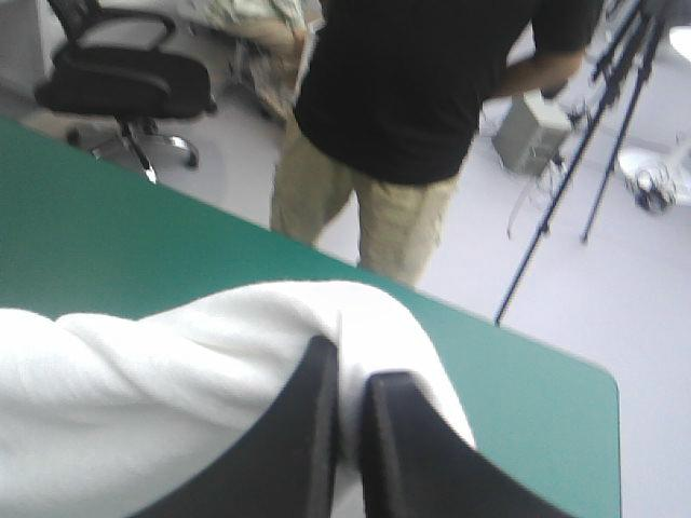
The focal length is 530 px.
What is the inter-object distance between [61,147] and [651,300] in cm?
216.0

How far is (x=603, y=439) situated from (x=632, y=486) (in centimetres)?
105.4

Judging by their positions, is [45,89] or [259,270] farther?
[45,89]

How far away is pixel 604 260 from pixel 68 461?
8.017ft

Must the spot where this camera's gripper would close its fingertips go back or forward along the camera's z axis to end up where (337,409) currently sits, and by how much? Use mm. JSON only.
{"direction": "back", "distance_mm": 25}

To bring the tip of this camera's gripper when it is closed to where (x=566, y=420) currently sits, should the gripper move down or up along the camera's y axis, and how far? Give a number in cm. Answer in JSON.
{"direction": "down", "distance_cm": 21.1}

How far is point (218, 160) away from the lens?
7.464 ft

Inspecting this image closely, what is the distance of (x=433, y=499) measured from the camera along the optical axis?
6.2cm

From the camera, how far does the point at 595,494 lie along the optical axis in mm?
633

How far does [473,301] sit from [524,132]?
1.168m

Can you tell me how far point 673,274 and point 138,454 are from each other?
2.642m

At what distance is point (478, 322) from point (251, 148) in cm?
178.1

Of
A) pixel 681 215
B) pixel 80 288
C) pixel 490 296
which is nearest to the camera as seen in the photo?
pixel 80 288

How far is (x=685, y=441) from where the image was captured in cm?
167.8

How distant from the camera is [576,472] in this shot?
64.9cm

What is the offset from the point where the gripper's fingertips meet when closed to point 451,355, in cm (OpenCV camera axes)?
(14.7, 13.6, 61.7)

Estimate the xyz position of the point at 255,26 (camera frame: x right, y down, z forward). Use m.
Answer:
(-0.369, -0.859, 2.217)

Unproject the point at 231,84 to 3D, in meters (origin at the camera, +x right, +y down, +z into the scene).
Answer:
(-0.572, -0.756, 2.710)

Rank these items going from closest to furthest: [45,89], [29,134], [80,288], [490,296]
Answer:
[80,288]
[29,134]
[45,89]
[490,296]

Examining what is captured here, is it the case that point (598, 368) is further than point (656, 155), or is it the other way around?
point (656, 155)

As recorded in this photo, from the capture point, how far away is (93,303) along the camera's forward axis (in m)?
0.678

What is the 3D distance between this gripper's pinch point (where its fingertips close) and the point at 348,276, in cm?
69.4

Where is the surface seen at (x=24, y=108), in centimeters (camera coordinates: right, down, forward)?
(-127.5, -50.0, 214.4)

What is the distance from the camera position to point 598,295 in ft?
6.902

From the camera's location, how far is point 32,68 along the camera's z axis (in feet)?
6.819

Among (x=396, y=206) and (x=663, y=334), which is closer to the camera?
(x=396, y=206)

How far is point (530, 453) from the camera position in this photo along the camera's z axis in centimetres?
65.4
